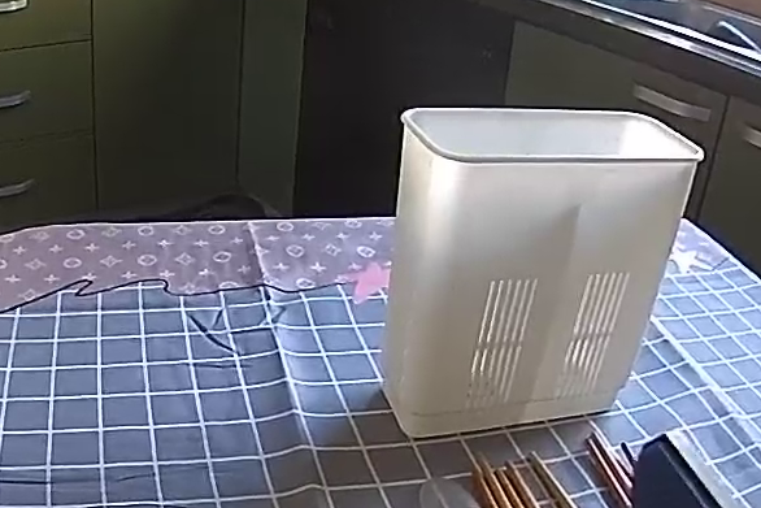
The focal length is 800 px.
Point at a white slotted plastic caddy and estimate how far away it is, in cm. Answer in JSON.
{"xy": [539, 222], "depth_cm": 34.2}
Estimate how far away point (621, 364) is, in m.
0.398
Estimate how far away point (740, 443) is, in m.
0.387
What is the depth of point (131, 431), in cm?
38.7
